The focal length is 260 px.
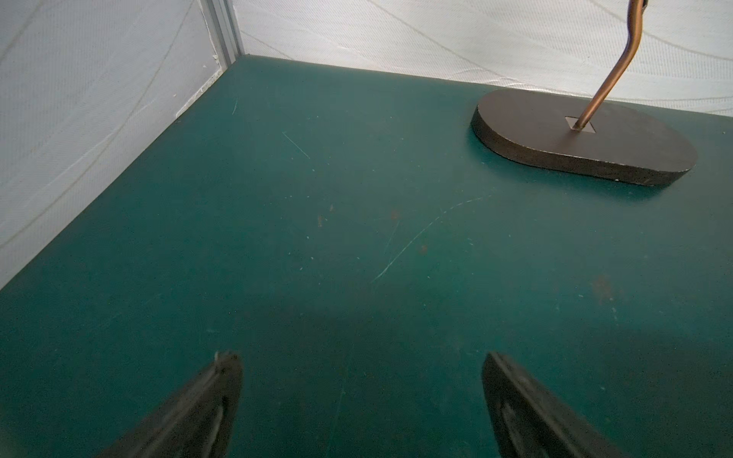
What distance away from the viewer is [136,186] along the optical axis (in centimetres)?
22.2

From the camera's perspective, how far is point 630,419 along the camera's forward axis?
140 mm

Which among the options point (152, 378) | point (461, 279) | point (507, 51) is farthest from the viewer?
point (507, 51)

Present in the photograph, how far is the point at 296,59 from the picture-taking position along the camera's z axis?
1.275 ft

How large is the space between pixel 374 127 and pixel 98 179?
0.274 metres

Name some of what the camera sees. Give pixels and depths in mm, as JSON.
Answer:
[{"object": "brown metal stand", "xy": [583, 139], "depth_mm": 258}]

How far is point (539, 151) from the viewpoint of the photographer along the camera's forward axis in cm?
24.4

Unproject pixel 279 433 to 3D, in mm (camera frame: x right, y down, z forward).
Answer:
(-42, 100, 129)

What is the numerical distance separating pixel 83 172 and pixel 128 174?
0.043 meters

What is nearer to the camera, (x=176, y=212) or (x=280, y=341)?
(x=280, y=341)

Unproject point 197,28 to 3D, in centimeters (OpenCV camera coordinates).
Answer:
(-22.1, -24.4, 34.3)

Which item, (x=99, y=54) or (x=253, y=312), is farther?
(x=99, y=54)

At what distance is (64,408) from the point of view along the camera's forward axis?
131 mm

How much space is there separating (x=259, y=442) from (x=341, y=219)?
13.8 centimetres

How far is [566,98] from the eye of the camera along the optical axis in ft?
1.005

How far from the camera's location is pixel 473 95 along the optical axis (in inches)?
13.28

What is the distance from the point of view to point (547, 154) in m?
0.243
